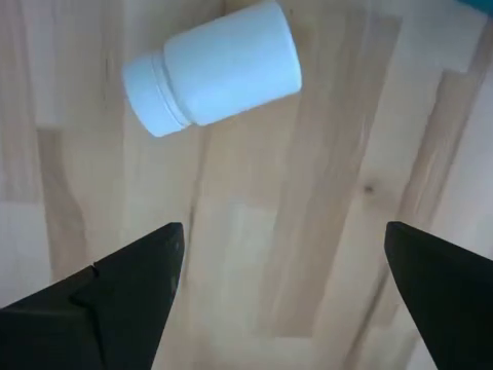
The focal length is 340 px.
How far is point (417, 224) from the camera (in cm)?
21.6
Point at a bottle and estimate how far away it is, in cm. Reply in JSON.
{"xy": [223, 70], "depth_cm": 13.1}
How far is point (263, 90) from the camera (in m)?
0.137
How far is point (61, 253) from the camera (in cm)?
20.6
